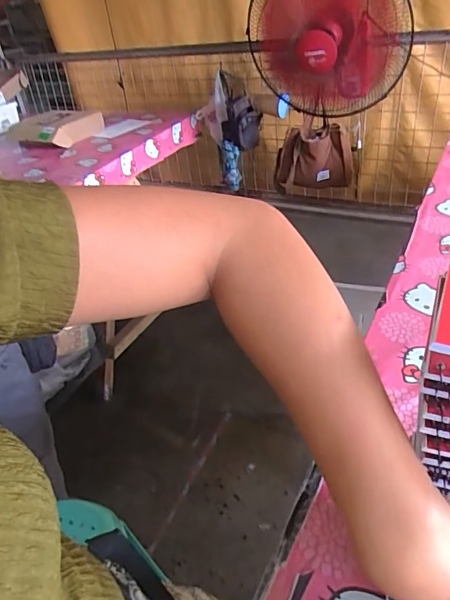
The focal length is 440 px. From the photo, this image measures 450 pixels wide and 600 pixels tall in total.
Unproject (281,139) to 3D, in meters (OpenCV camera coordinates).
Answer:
(0.222, -0.630, 1.725)

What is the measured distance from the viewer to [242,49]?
5.283ft

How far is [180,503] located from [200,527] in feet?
0.358

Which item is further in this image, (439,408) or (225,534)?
(225,534)

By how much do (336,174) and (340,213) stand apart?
0.162 m

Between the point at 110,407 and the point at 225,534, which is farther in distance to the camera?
the point at 110,407

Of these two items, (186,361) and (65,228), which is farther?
(186,361)

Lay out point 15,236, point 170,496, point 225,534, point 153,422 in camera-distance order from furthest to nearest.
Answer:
point 153,422, point 170,496, point 225,534, point 15,236

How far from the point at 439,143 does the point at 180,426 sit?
1.328 meters

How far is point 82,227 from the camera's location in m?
0.232

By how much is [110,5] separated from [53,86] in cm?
47.7

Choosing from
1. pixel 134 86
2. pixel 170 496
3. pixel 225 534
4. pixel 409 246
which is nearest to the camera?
pixel 409 246

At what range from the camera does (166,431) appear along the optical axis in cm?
162.7

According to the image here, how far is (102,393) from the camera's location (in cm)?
174.1

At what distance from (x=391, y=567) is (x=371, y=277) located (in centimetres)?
164.0

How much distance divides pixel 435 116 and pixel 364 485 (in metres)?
1.492

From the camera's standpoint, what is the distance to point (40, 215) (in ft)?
0.720

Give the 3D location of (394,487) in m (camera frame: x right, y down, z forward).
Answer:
(0.086, 0.095, 0.227)

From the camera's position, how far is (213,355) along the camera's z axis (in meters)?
1.740

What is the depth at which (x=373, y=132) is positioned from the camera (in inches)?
61.61

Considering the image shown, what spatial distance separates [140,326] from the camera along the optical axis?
5.422ft

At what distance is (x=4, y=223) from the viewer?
0.665 ft

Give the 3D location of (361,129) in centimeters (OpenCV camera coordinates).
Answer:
(47.3, -58.8, 151.3)
